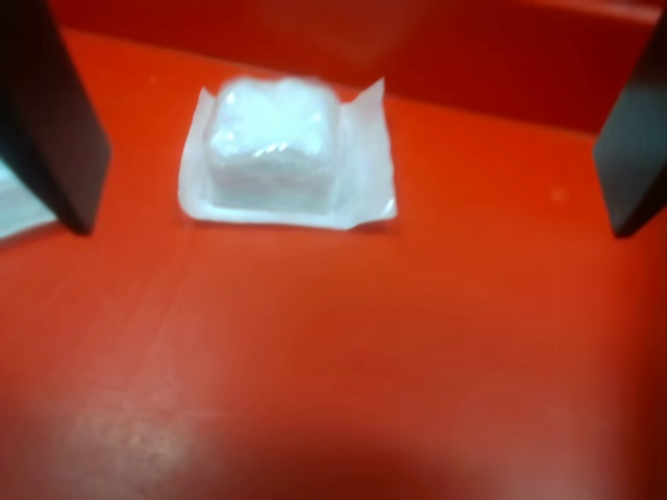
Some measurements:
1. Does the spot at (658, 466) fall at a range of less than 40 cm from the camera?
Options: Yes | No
Yes
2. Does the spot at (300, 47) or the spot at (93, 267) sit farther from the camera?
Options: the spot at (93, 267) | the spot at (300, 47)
the spot at (300, 47)
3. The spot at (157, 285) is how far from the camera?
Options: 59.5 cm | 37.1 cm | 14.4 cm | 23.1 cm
23.1 cm
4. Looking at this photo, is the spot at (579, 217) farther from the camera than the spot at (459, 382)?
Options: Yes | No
Yes
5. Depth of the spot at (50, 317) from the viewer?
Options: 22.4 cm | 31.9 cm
22.4 cm
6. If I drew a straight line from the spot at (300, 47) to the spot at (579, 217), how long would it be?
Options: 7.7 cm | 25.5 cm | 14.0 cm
14.0 cm
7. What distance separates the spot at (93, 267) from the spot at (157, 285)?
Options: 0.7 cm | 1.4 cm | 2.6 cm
2.6 cm
